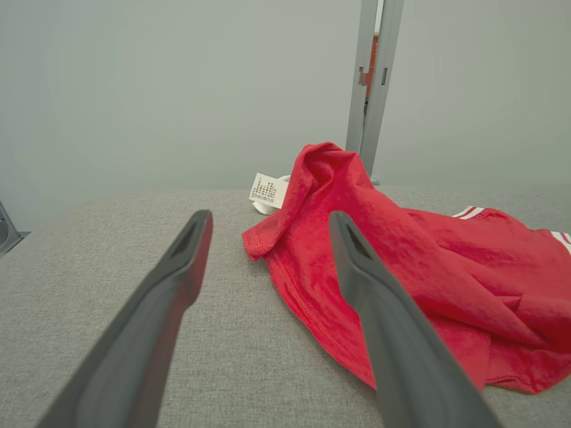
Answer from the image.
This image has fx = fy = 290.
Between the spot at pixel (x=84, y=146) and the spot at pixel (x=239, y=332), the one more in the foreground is the spot at pixel (x=239, y=332).
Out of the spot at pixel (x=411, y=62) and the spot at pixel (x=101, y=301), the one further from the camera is the spot at pixel (x=411, y=62).
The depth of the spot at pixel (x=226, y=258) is 0.294 metres.
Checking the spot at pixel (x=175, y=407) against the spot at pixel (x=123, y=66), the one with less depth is the spot at pixel (x=175, y=407).
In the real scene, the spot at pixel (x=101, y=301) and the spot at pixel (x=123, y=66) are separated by 0.552 metres, point to point.
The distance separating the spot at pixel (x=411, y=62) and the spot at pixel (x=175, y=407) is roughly 0.704 metres.
